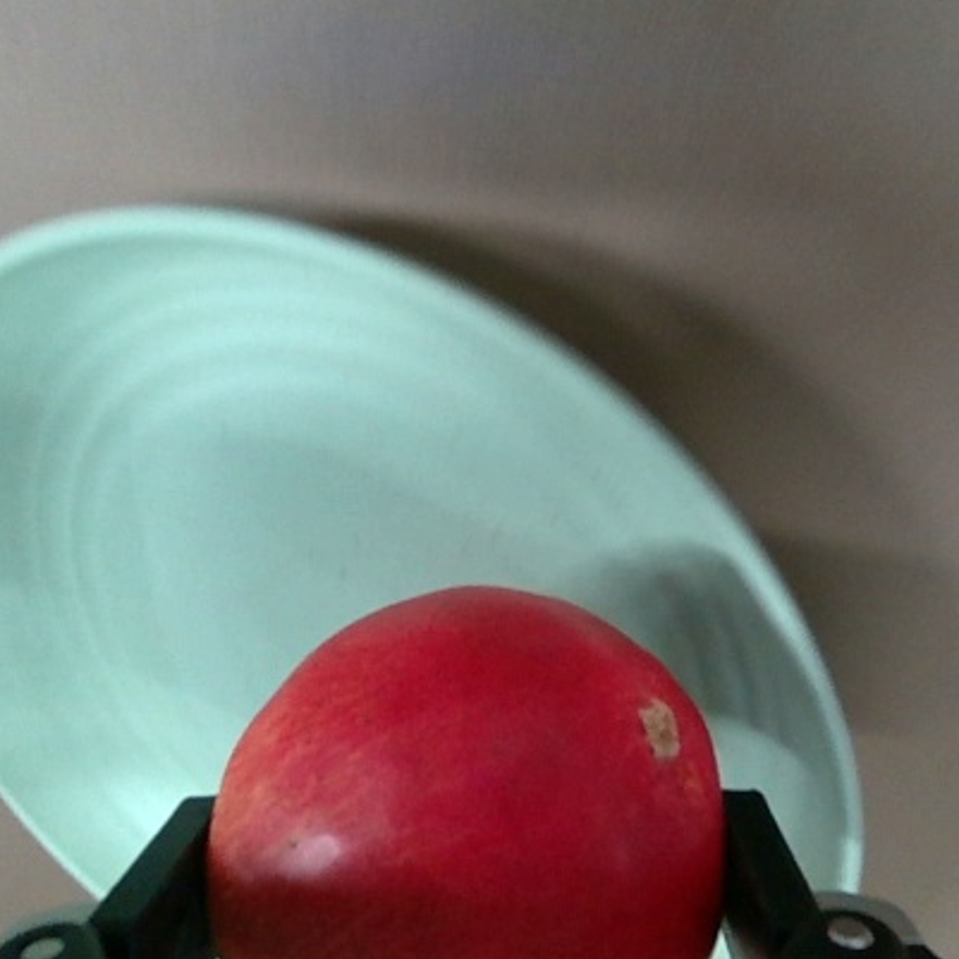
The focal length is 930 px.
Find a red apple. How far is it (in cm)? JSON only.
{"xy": [465, 857], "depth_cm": 11.1}
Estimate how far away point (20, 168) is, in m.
0.19
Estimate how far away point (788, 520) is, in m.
0.16
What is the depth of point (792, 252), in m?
0.14
